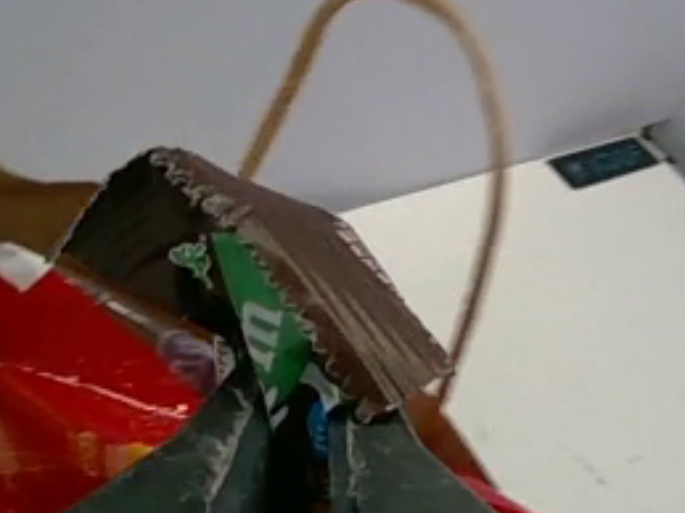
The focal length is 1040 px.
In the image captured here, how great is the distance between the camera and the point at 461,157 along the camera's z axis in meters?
0.739

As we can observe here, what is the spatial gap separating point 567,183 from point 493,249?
0.128 m

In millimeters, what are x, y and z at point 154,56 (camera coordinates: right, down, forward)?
(-91, -97, 504)

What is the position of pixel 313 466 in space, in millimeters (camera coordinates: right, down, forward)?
(-3, 25, 124)

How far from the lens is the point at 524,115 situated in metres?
0.743

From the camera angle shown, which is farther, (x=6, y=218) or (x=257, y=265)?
(x=6, y=218)

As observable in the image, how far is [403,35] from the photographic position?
60.0cm

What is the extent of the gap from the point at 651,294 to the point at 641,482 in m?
0.163

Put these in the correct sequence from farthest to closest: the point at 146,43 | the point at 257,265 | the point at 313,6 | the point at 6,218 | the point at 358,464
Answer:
the point at 313,6
the point at 146,43
the point at 6,218
the point at 257,265
the point at 358,464

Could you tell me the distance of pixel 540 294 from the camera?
69.0cm

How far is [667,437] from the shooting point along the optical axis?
63.8cm

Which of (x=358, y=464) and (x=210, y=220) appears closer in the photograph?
(x=358, y=464)

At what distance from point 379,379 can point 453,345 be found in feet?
1.697

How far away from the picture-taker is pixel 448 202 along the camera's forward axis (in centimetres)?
72.8

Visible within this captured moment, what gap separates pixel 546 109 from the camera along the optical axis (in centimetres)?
75.4

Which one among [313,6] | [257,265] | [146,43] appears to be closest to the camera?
[257,265]

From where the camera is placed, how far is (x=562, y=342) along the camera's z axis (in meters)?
0.666

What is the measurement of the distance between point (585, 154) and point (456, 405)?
29.8 centimetres

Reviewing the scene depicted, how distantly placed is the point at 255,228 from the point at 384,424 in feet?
0.099

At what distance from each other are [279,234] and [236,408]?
23 millimetres

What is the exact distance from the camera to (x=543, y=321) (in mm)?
675

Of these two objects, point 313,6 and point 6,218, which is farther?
point 313,6

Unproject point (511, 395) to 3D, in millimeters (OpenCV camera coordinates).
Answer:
(102, 83, 623)
